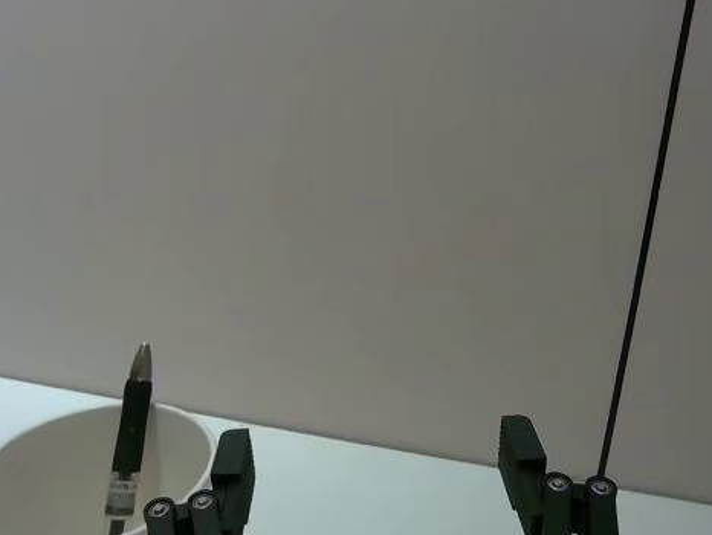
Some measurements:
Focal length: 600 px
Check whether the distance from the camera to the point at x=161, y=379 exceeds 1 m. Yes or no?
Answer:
No
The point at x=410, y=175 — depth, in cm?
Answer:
Somewhere near 35.2 cm.
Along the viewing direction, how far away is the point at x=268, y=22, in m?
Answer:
It's about 0.345 m away.
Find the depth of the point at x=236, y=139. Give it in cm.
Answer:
That's 37.7 cm.
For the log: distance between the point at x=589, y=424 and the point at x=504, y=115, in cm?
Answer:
19.6 cm or so.
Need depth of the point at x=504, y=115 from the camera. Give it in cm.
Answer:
Somewhere near 32.4 cm.
